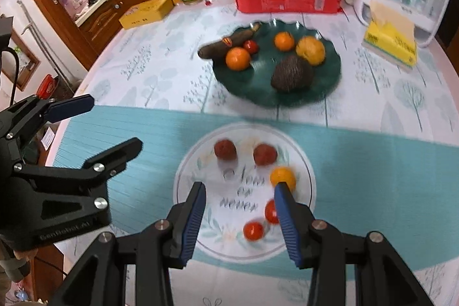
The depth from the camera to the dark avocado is 11.0in.
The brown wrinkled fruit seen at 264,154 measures 1.3in across.
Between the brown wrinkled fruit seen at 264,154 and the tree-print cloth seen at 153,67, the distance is 13.2in.
